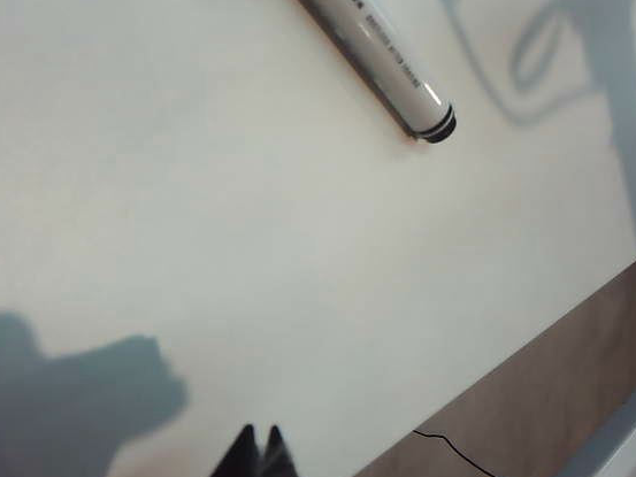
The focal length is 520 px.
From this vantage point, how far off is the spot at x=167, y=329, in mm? 139
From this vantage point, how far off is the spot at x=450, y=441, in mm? 1081
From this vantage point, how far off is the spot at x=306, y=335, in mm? 173
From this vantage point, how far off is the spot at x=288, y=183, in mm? 160
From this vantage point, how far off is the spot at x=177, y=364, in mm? 143
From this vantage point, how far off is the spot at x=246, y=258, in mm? 153
